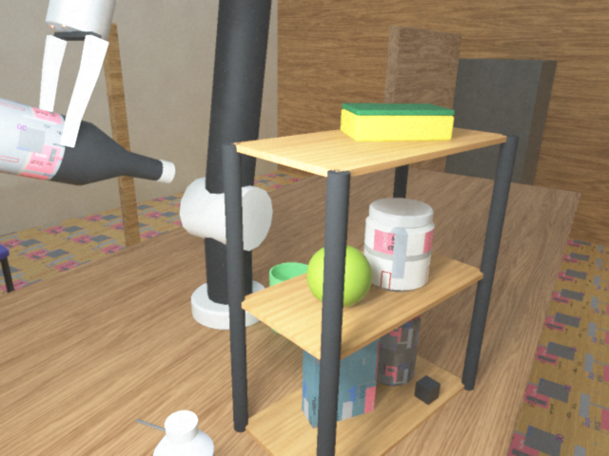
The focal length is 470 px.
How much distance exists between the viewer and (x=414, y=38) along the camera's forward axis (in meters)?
1.920

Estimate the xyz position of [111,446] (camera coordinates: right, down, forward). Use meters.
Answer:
(-0.233, 0.265, 0.571)

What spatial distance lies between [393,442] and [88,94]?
1.736 feet

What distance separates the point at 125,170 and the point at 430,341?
54.8 centimetres

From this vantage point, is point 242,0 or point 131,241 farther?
point 131,241

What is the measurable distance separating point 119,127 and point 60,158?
1.397 metres

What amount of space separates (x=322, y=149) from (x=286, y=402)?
364 mm

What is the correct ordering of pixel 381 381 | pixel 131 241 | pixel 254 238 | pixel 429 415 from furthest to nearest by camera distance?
pixel 131 241 > pixel 254 238 > pixel 381 381 > pixel 429 415

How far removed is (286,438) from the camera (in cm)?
58.1

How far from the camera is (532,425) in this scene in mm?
1728

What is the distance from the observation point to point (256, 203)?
77.7 centimetres

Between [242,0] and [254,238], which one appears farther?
[254,238]

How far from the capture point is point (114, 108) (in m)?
1.760

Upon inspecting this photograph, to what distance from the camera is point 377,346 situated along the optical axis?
590 millimetres

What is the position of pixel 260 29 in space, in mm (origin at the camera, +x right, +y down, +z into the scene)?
(-68, -303, 723)

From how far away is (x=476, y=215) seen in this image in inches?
55.98

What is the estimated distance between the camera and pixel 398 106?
0.527 meters

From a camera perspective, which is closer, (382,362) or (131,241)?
(382,362)

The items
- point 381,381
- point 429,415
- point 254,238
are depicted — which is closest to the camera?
point 429,415

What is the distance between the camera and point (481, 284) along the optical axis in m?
0.622

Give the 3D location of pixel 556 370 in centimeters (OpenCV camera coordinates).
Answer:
(108.2, 61.2, 203.4)

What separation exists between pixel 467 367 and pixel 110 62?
160.6 cm

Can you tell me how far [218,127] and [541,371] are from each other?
6.176ft
